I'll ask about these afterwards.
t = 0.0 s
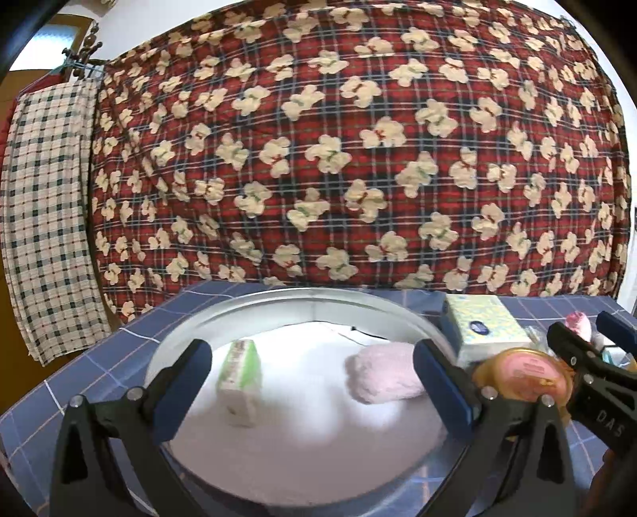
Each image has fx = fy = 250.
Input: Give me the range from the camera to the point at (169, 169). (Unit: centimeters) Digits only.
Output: 45.3
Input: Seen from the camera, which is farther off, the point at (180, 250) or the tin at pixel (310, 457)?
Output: point at (180, 250)
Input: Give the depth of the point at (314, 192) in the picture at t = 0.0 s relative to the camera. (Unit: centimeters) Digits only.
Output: 41.5
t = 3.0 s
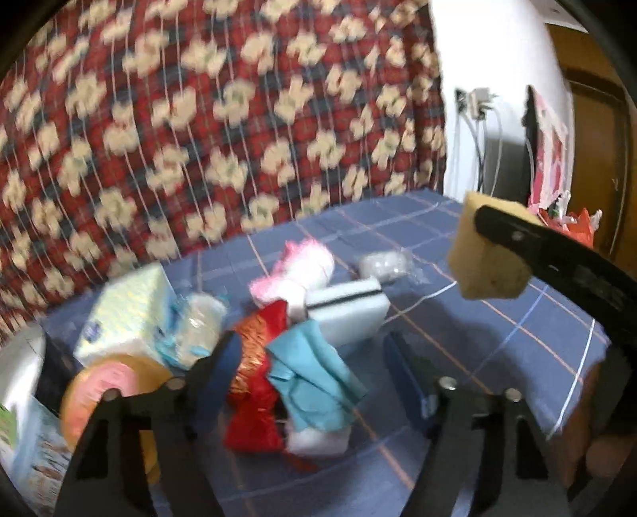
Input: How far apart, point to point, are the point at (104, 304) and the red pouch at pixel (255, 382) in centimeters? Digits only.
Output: 20.4
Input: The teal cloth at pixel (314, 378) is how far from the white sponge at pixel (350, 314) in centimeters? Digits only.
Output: 5.2
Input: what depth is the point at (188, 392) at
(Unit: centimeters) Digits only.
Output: 6.8
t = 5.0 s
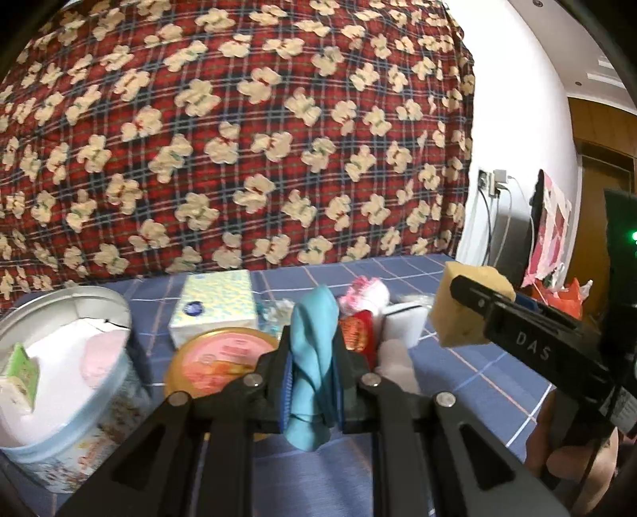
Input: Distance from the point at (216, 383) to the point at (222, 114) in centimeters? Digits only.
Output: 40.1
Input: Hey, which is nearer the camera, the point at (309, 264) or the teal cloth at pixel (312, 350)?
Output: teal cloth at pixel (312, 350)
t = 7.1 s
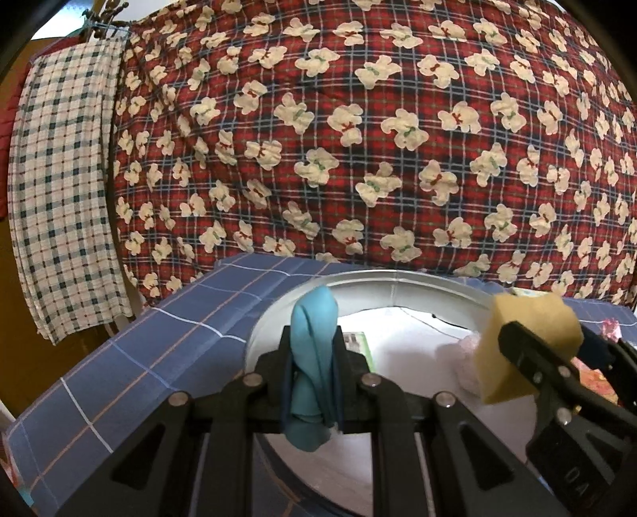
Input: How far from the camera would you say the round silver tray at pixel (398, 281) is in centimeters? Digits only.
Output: 28.8
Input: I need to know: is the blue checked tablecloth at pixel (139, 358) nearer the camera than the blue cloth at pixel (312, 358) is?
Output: No
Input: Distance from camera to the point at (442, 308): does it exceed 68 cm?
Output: No
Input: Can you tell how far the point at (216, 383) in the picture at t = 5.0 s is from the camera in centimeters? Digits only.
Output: 15.0
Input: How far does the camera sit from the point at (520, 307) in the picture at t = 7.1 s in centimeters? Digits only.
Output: 9.6
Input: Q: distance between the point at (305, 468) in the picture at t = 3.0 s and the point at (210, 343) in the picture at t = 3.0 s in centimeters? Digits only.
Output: 12.4
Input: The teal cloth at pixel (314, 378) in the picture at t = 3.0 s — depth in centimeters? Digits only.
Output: 13.3
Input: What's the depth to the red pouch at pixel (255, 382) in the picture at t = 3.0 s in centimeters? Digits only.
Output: 14.7
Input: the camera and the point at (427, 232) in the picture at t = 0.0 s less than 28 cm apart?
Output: No
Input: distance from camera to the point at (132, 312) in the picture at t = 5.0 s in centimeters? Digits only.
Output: 29.7
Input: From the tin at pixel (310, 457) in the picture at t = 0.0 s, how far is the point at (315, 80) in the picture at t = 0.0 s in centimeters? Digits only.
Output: 54.1
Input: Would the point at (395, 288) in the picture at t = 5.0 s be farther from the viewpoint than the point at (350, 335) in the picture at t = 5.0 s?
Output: Yes
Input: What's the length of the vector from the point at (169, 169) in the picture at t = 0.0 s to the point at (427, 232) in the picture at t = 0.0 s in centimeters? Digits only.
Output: 56.2
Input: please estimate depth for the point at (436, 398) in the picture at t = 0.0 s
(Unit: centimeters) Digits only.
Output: 8.0
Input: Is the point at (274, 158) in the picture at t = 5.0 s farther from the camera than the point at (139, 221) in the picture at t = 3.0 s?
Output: Yes
